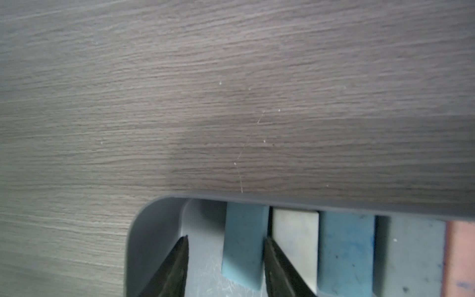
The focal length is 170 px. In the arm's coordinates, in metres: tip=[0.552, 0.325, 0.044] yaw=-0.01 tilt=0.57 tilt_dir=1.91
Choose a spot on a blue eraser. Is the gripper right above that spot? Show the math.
Blue eraser: pixel (243, 244)
Spot straight below the gripper: (231, 244)
Error right in the image ≈ 0.006 m
Error up in the image ≈ 0.001 m
Image right, in the arm's axes = (cos(yaw), sin(yaw)) = (cos(-0.01), sin(-0.01)) = (1.000, -0.010)
Image up, in the arm's axes = (-sin(yaw), cos(yaw)) = (0.010, 1.000)
Move = error right · image right + error up · image up = 0.006 · (1.000, -0.010) + 0.001 · (0.010, 1.000) = (0.006, 0.001) m
New position = tip + move = (0.552, 0.325) + (0.006, 0.001) = (0.558, 0.326) m
Distance to move = √(0.006² + 0.001²) = 0.006 m
Lined up (within 0.02 m)? 0.006 < 0.02, so yes
